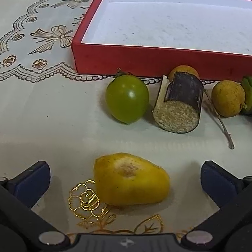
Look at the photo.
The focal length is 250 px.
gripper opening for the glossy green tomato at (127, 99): 3.4 centimetres
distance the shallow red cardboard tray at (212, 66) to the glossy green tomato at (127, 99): 8.5 centimetres
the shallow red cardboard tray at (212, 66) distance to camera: 20.9 centimetres
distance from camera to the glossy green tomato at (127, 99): 17.9 centimetres
